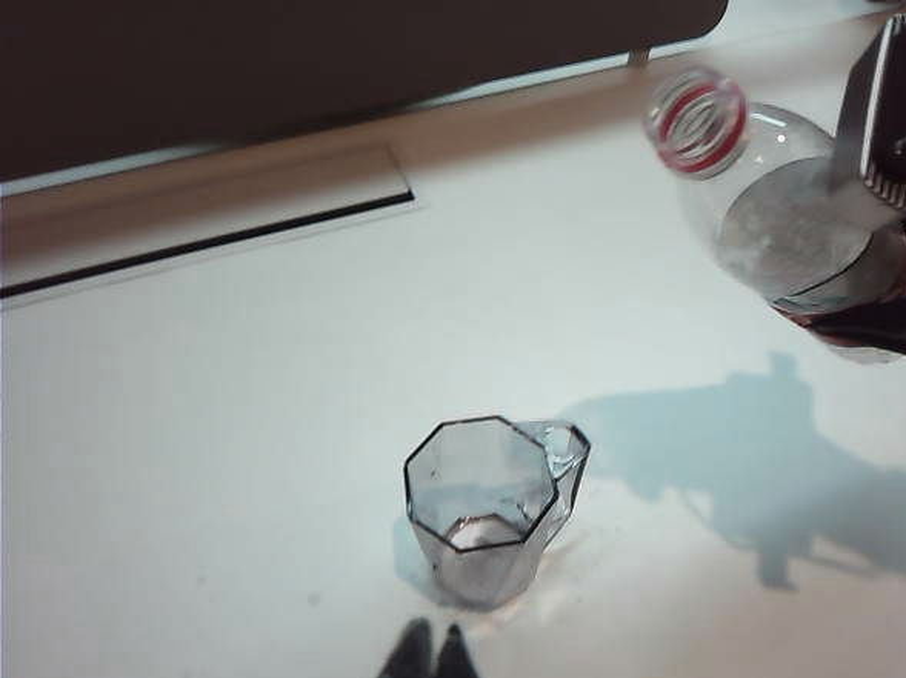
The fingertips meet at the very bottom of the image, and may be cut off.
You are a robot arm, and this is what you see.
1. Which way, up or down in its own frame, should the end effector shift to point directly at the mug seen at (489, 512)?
Down
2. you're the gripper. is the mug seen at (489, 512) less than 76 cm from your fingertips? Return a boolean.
True
